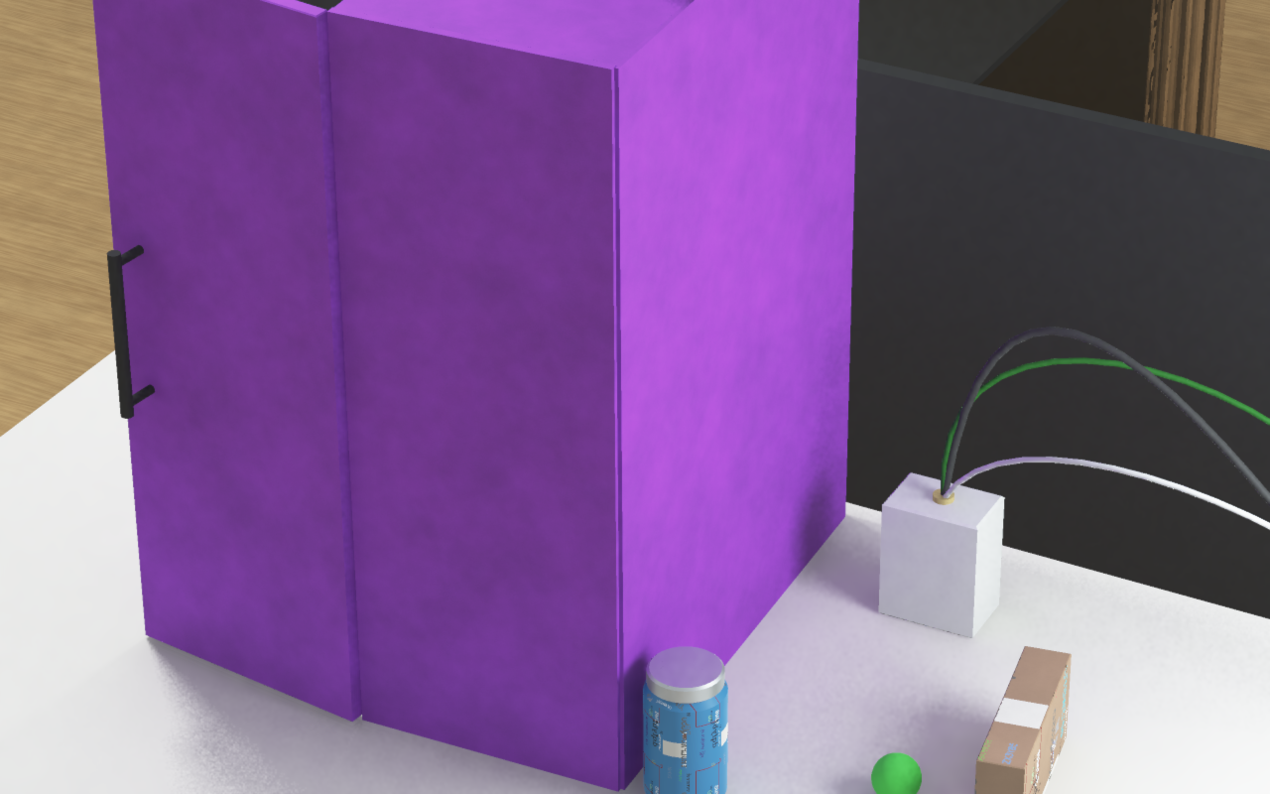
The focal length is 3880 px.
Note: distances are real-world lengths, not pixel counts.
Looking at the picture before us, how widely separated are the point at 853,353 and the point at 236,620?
0.769 m

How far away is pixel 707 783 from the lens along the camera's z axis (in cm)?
303.8

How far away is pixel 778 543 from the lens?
3283 mm

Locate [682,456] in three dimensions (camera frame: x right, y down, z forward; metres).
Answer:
(0.037, 0.046, 3.036)

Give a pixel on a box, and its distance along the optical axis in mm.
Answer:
(1027,727), 3009 mm

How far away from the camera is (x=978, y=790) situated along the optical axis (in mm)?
2985

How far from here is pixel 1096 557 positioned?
366.4 centimetres

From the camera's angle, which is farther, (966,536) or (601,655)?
(966,536)

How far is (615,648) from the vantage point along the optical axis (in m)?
3.009

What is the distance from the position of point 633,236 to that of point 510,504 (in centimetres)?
26.0

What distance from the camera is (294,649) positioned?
316.1 cm

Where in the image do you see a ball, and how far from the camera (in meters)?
(896,774), 3.039 meters

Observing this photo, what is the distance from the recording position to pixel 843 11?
3.149 meters

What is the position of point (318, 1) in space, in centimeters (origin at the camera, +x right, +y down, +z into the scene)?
(-31.0, -38.8, 381.6)

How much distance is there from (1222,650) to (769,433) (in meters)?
0.423

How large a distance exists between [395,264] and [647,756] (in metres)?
0.442

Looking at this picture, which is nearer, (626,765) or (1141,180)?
(626,765)

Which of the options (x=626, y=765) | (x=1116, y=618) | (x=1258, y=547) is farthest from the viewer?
(x=1258, y=547)

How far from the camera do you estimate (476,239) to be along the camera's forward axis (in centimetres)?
288.2
